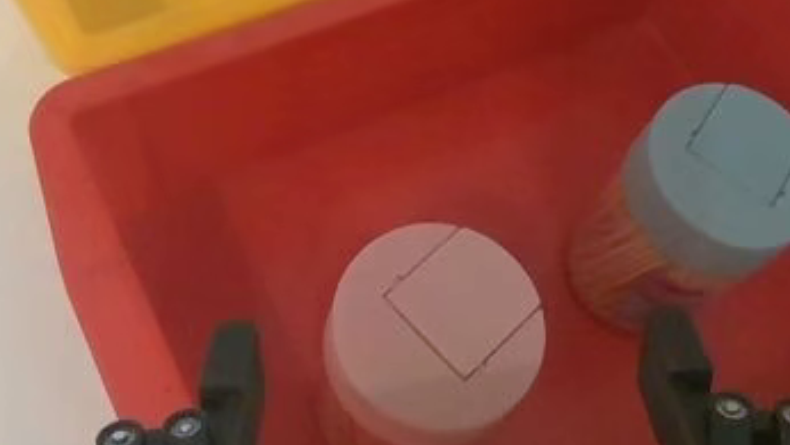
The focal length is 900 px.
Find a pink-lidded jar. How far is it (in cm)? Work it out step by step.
Location: (434, 322)
Edges: (384, 437), (485, 235)
Size in the image = √((485 − 384)² + (437 − 235)²) = 226 px
Actual size ≈ 5.2 cm
Depth = focal length × actual size ÷ size in the image = 900 × 5.2 ÷ 226 = 20.7 cm
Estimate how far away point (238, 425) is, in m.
0.154
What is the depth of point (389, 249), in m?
0.209
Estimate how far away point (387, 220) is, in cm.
30.2
